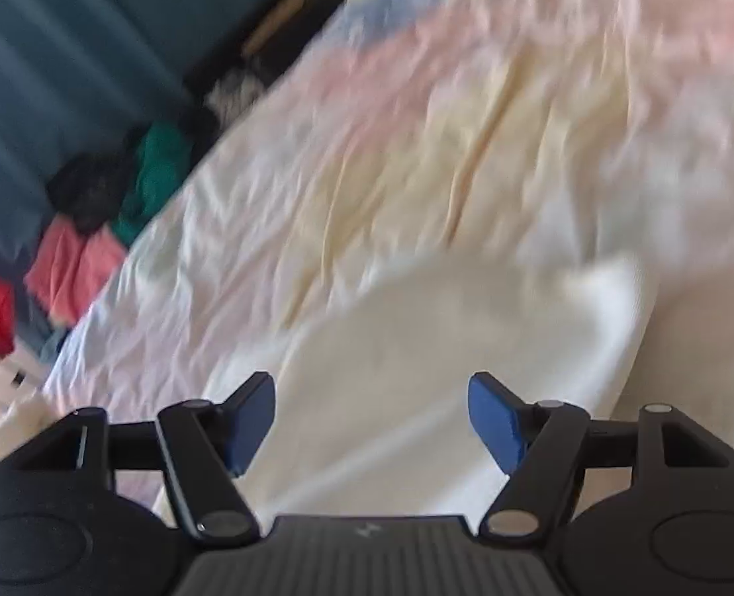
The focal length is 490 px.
Operator: Find the distance between the point at (704, 34) and the pastel bedsheet near (593, 119). Give it in centimeters. Return JSON.
Robot: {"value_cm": 13.3}
Operator: Check the photo: how much farther is the point at (239, 94) than the point at (446, 201) (centimeters)? Return JSON.
Robot: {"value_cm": 99.0}
Operator: Say the depth of the pastel bedsheet near (593, 119). Give it in centimeters. Return JSON.
Robot: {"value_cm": 32.1}
Operator: Estimate how far from the lens the point at (665, 73) is. Give it in centimeters. Return JSON.
Robot: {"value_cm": 29.5}
Operator: Measure the straight-line distance from the point at (239, 94) to the point at (665, 73). Give it in centimeters. Return JSON.
Robot: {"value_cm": 130.9}
Operator: Range to the point at (704, 34) (centimeters)? Return JSON.
Robot: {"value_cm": 28.3}
